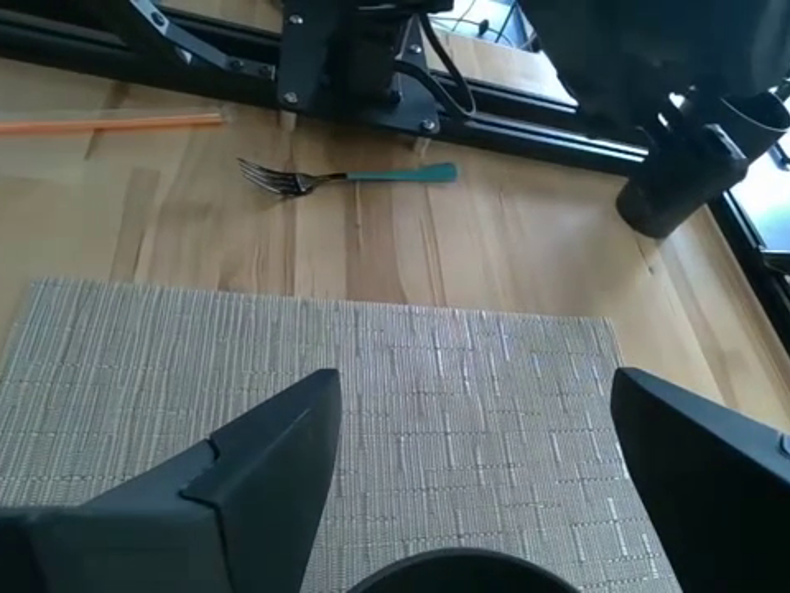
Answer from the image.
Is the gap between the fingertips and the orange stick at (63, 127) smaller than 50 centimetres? yes
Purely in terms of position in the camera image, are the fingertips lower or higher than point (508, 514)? In the camera image, the fingertips appear higher than point (508, 514).
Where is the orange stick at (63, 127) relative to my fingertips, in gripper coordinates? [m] Go 0.25 metres left, 0.04 metres up and 0.26 metres forward.
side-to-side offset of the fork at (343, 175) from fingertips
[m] Should be 0.08 metres left.
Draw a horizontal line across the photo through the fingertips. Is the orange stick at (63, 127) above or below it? In the photo, the orange stick at (63, 127) is above the fingertips.
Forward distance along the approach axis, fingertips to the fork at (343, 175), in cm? I'd say 31 centimetres.
